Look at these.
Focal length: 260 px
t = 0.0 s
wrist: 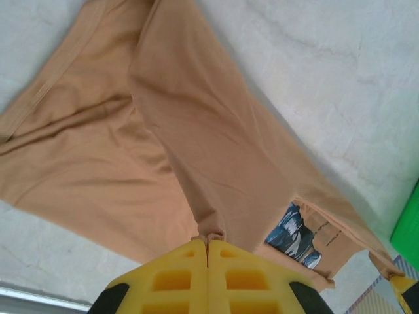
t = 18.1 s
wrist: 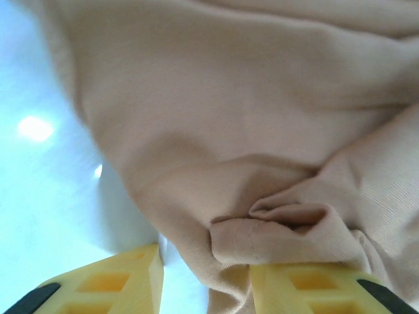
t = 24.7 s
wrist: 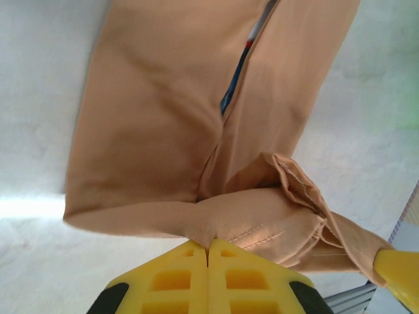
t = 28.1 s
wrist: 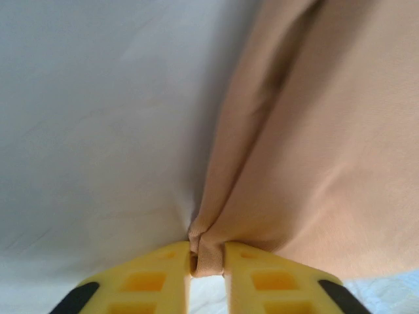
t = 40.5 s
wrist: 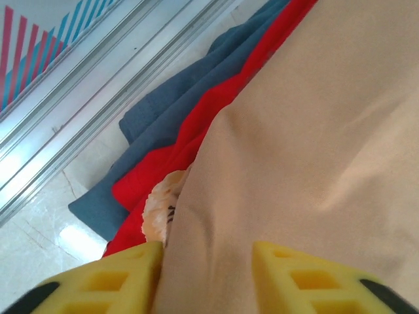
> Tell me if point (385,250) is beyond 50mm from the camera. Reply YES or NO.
YES
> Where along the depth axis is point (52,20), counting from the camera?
141mm
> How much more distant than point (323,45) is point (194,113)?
35mm
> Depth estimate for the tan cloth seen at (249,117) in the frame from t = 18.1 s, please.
75mm
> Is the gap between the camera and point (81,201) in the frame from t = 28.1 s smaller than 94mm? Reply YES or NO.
YES
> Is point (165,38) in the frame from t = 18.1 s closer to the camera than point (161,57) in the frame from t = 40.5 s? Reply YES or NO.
YES
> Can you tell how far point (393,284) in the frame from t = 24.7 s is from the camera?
167mm
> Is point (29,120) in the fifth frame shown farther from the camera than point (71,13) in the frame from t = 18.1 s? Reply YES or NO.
YES
